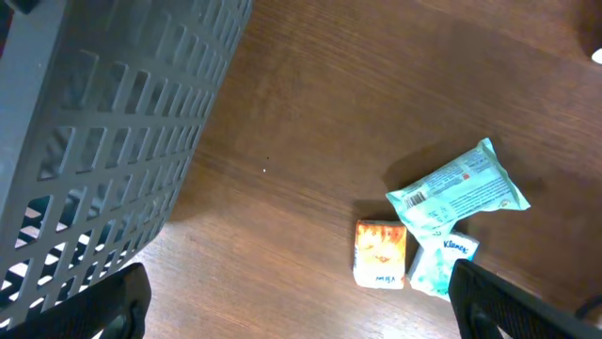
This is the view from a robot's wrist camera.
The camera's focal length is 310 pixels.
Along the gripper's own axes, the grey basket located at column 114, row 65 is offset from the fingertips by 10 centimeters to the left, 5 centimeters up and 10 centimeters forward.
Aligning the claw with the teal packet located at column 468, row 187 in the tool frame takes 18 centimeters to the right and 9 centimeters down.
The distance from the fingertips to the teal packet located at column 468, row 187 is 29 centimeters.
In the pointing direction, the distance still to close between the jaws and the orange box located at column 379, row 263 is 19 centimeters.
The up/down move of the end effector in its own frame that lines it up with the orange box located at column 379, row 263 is 17 centimeters down.
